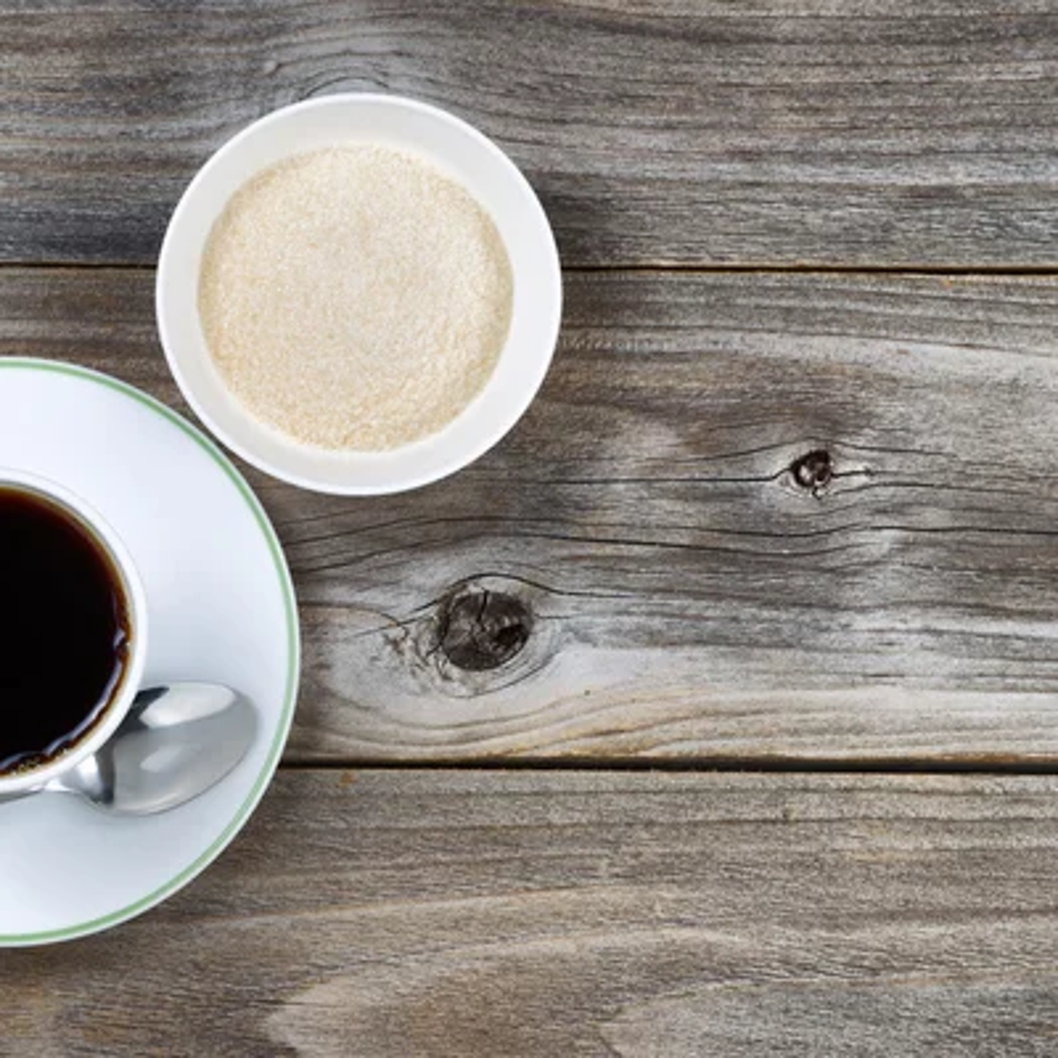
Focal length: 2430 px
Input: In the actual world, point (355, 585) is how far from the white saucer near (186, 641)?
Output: Roughly 5.6 cm.
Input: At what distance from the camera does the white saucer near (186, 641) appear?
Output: Looks like 62.8 cm.
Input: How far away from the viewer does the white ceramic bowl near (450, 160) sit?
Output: About 65.1 cm from the camera.
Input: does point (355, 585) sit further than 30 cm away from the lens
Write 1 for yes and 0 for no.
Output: 1
